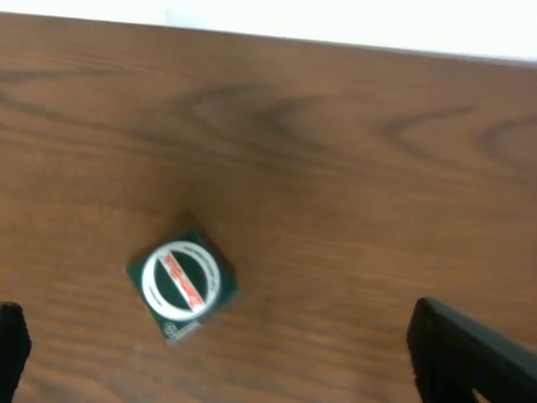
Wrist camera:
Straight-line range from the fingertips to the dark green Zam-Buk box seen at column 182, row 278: 206 mm.
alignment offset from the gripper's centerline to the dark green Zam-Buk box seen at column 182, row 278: 20 mm left and 123 mm down.
